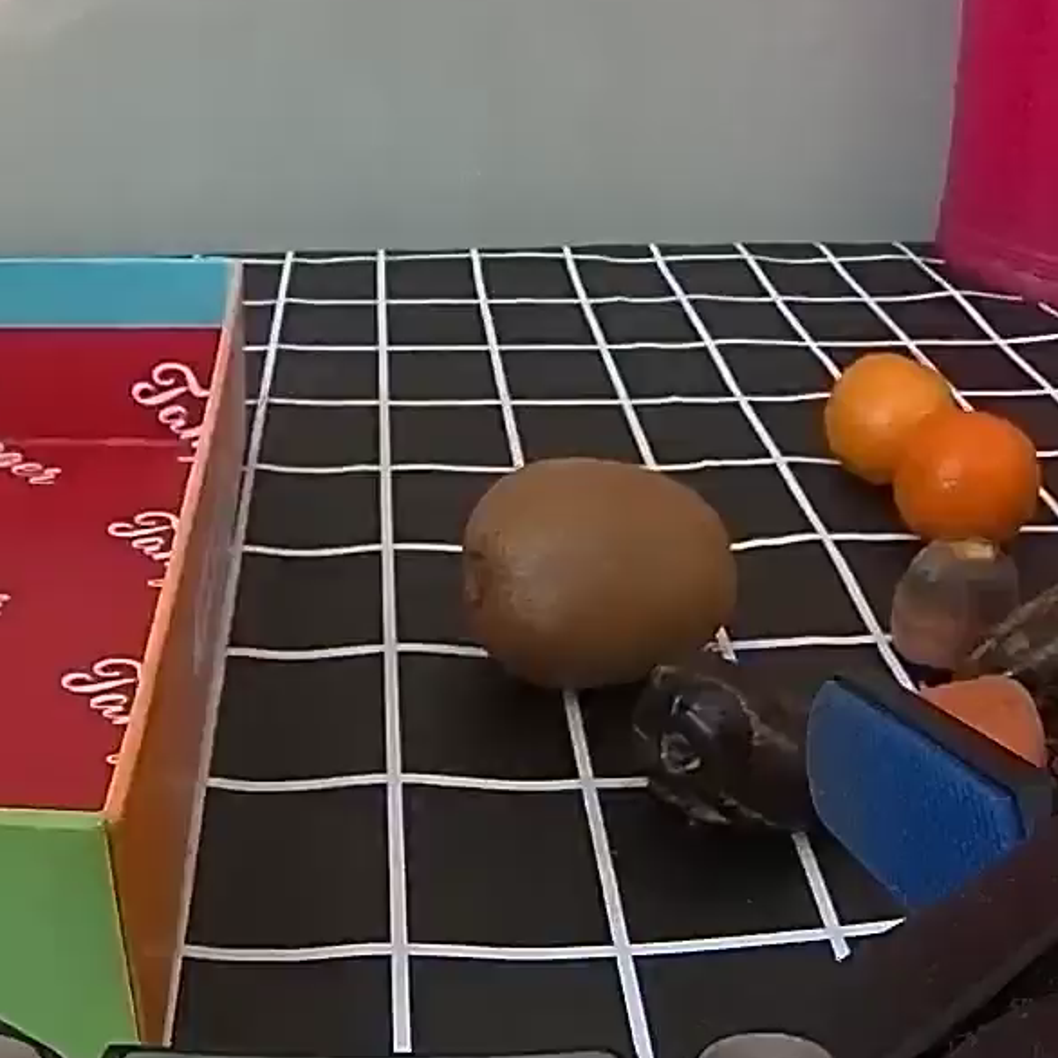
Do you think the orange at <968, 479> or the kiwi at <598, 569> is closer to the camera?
The kiwi
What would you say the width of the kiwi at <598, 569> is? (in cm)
5.8 cm
